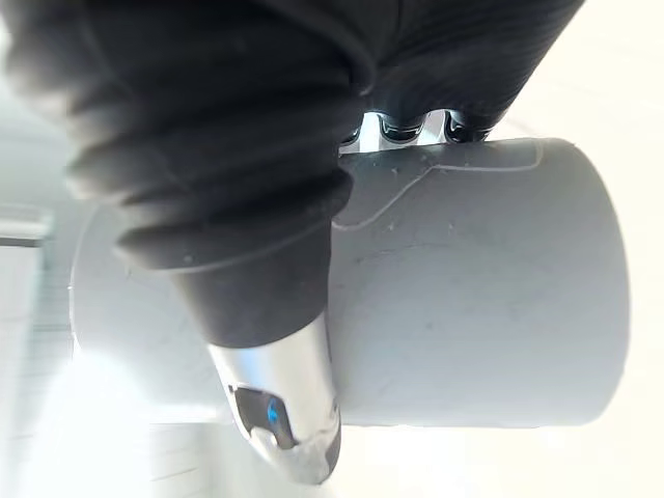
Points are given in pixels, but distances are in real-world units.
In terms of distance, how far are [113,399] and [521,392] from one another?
0.117 metres

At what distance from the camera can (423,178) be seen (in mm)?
85

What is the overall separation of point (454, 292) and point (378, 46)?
56mm

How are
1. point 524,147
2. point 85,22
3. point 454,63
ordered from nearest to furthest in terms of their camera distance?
point 85,22, point 454,63, point 524,147

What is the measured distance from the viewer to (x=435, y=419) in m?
0.088

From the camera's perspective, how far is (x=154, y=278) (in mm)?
88

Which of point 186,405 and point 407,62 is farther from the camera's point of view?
point 186,405

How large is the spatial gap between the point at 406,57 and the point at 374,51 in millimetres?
17

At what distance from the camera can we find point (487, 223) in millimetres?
79

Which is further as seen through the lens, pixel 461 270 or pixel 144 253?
pixel 461 270

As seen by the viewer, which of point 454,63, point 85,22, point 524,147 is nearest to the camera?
point 85,22

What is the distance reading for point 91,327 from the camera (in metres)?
0.089

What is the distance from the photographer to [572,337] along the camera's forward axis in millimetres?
77

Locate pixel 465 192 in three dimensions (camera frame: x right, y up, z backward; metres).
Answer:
(0.037, 0.018, -0.082)

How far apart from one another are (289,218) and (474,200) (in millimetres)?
54

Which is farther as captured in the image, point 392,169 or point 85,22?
point 392,169

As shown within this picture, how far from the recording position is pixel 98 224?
0.092 m

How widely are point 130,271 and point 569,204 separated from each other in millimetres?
119

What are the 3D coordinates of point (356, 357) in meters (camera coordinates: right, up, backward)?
(0.008, -0.025, -0.083)

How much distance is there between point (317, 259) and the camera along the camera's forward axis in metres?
0.061

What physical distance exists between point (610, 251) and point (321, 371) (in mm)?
79

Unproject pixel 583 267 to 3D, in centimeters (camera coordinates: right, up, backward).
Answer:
(6.4, -0.1, -7.7)

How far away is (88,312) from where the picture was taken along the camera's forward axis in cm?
9.0
